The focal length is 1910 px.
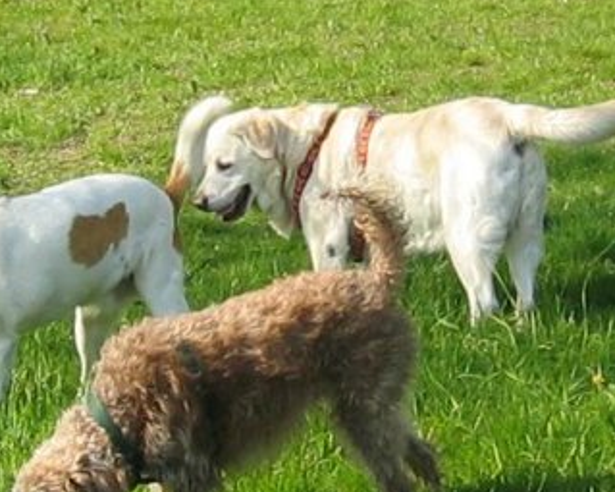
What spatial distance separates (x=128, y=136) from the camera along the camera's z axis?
1361 centimetres

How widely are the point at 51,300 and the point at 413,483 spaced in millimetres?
2207

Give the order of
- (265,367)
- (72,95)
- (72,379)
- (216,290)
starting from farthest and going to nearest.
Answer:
(72,95) → (216,290) → (72,379) → (265,367)

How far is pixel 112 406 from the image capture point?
5735mm

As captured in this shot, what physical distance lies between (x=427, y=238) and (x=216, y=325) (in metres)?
3.14

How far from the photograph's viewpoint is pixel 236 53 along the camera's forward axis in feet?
53.6

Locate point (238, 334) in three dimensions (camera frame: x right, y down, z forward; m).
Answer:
(-0.22, 0.28, 5.93)

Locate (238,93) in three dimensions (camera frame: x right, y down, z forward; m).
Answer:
(-0.53, -1.17, 14.72)

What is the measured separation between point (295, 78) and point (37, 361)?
744 cm

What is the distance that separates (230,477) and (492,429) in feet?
3.64

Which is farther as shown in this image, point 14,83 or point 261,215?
point 14,83

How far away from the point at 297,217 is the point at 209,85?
18.4ft

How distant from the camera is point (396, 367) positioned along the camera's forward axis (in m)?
6.14

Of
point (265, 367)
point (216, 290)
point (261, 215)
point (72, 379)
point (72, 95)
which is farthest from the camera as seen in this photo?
point (72, 95)

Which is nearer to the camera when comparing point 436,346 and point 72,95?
point 436,346

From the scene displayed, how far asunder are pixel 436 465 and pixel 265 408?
2.25 ft

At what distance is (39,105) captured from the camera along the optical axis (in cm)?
1487

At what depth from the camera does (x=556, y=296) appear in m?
8.90

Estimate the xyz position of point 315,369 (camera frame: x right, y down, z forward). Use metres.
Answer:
(0.02, 0.39, 6.04)

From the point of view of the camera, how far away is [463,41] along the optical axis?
54.7 feet

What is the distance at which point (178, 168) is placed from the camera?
9634mm

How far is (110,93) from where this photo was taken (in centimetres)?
1505

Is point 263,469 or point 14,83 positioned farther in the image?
point 14,83
